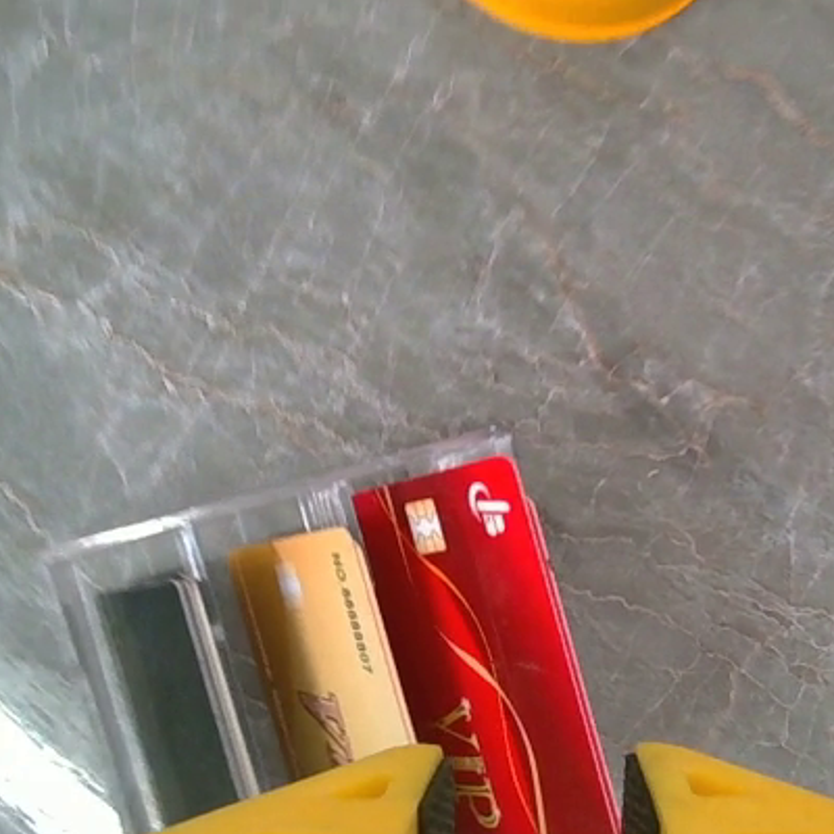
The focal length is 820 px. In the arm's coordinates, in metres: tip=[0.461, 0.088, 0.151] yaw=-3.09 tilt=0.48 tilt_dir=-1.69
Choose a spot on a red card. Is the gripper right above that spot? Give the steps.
Red card: at (488, 649)
Where the gripper would land: (509, 661)
Gap right in the picture ≈ -0.004 m
Gap up in the picture ≈ 0.002 m
Picture right, in the arm's axes = (cos(yaw), sin(yaw)) = (cos(-3.09), sin(-3.09)) = (-0.999, -0.052)
Picture up, in the arm's axes = (-sin(yaw), cos(yaw)) = (0.052, -0.999)
Move = gap right × picture right + gap up × picture up = -0.004 × (-0.999, -0.052) + 0.002 × (0.052, -0.999) = (0.004, -0.002) m
Target = tip + move = (0.461, 0.088) + (0.004, -0.002) = (0.465, 0.086) m
Distance to move = √(0.004² + (-0.002)²) = 0.004 m
Lined up (within 0.02 m)? 0.004 < 0.02, so yes
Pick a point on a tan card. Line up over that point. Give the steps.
Tan card: at (326, 657)
Where the gripper would land: (509, 661)
Gap right in the picture ≈ -0.038 m
Gap up in the picture ≈ -0.001 m
Picture right, in the arm's axes = (cos(yaw), sin(yaw)) = (cos(-3.09), sin(-3.09)) = (-0.999, -0.052)
Picture up, in the arm's axes = (-sin(yaw), cos(yaw)) = (0.052, -0.999)
Move = gap right × picture right + gap up × picture up = -0.038 × (-0.999, -0.052) + (-0.001) × (0.052, -0.999) = (0.038, 0.003) m
Target = tip + move = (0.461, 0.088) + (0.038, 0.003) = (0.499, 0.091) m
Distance to move = √(0.038² + 0.003²) = 0.038 m
Lined up before the move (within 0.02 m)? 0.038 ≥ 0.02, so no
